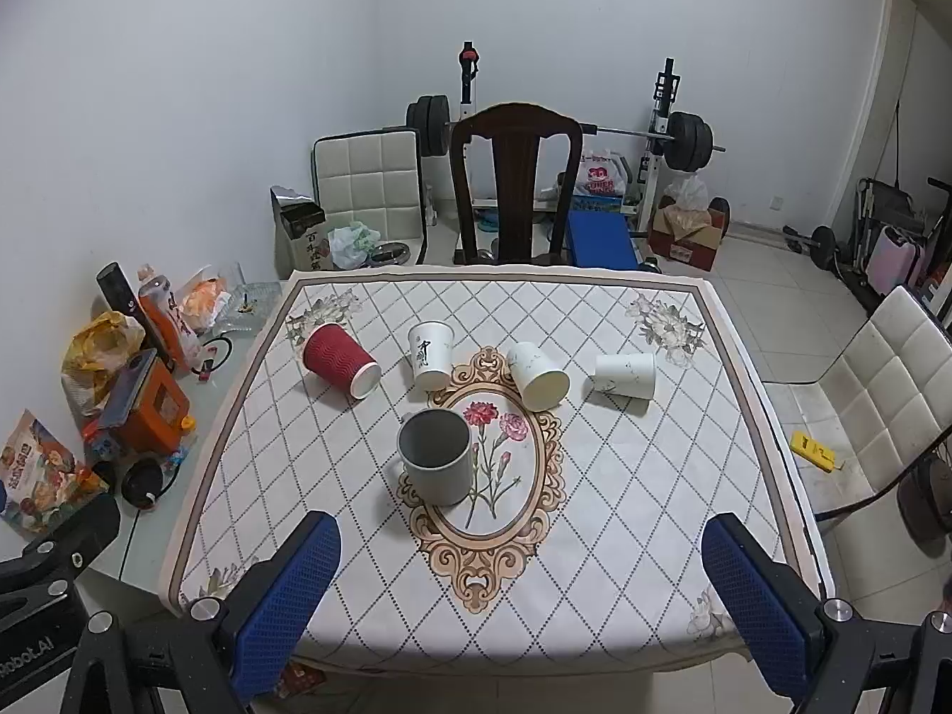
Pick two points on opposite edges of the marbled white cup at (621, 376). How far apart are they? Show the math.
Real size ≈ 9.1 cm
Opposite edges: (592, 376), (655, 376)
Size in the image = 655 − 592 = 63 px
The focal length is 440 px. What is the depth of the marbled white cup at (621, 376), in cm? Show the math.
Depth = focal length × real size / size in the image = 440 × 9.1 / 63 = 63.6 cm
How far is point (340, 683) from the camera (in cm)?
60.1
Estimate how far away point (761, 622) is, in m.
0.08
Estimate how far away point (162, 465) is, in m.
0.52
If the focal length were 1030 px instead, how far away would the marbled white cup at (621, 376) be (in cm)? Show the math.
Depth = focal length × real size / size in the image = 1030 × 9.1 / 63 = 148.8 cm
